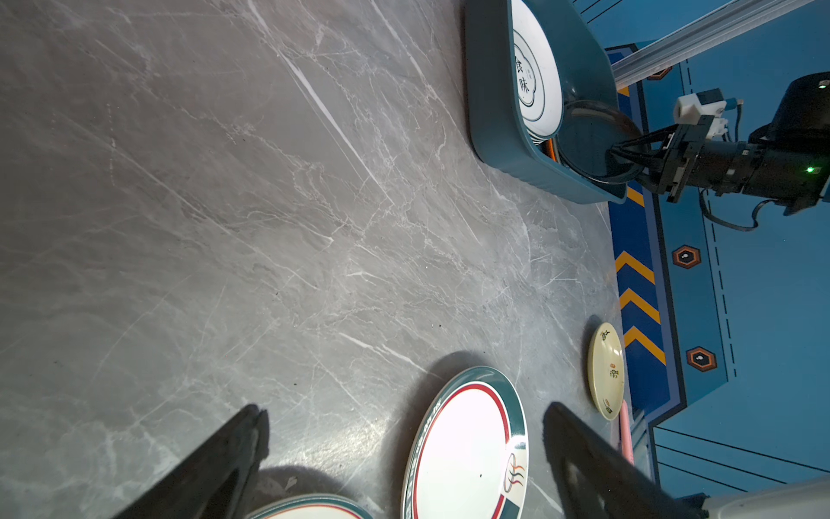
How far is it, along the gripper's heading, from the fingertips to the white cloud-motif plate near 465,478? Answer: Roughly 10.2 cm.
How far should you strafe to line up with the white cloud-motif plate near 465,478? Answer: Right 6.2 cm.
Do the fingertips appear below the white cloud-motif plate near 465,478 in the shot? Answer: No.
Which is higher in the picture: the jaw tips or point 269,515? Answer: The jaw tips.
